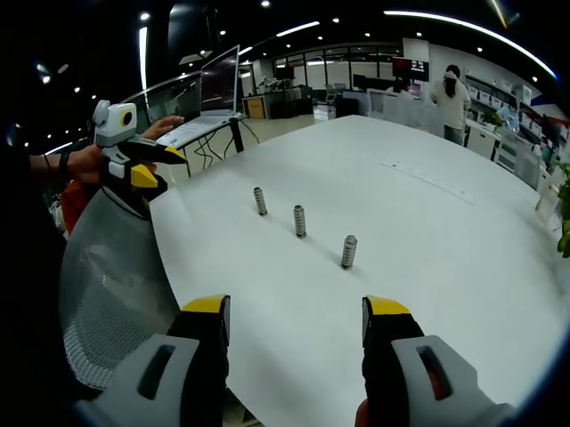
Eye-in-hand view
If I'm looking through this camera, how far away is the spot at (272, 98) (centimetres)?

441.2 centimetres

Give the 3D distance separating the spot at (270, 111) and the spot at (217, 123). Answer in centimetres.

481.4 centimetres

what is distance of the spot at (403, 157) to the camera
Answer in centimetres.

51.0 centimetres

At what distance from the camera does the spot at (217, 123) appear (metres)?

0.493 metres

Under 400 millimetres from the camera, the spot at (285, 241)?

yes

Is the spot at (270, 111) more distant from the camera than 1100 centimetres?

no

